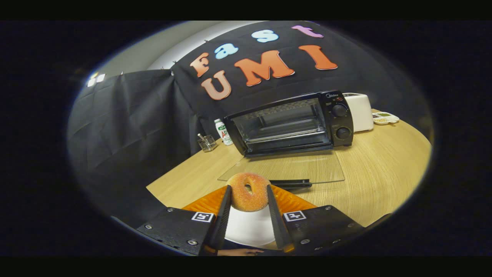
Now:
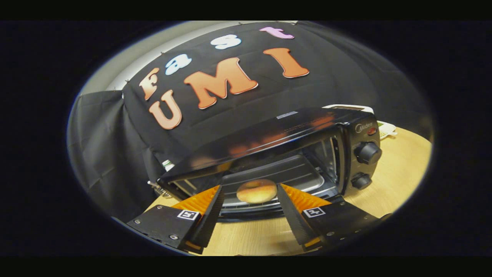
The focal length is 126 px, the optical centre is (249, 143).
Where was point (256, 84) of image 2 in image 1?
[293, 71]
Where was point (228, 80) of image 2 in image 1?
[271, 67]
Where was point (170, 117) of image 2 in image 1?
[220, 90]
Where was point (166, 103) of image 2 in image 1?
[218, 80]
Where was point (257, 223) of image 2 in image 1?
[274, 157]
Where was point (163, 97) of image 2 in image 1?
[215, 75]
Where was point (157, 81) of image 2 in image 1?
[209, 63]
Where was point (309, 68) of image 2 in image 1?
[338, 64]
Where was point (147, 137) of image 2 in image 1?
[195, 106]
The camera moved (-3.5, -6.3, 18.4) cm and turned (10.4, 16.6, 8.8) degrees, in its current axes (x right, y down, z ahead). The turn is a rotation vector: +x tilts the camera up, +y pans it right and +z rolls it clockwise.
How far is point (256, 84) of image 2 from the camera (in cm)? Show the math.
Same point in image 1: (293, 71)
Lens distortion: too large to triangulate
Depth by eye ≈ 64.0 cm
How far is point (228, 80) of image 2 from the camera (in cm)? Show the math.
Same point in image 1: (271, 67)
Lens distortion: too large to triangulate
Depth by eye ≈ 63.6 cm
